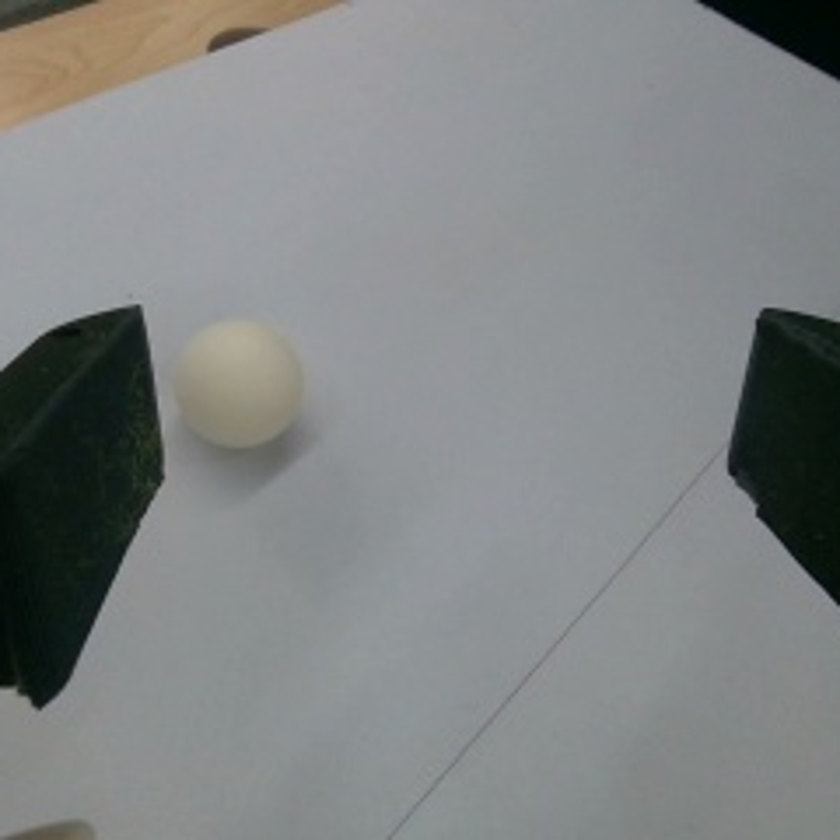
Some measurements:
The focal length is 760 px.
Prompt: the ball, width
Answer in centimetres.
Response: 3.8

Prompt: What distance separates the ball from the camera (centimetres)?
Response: 22.3

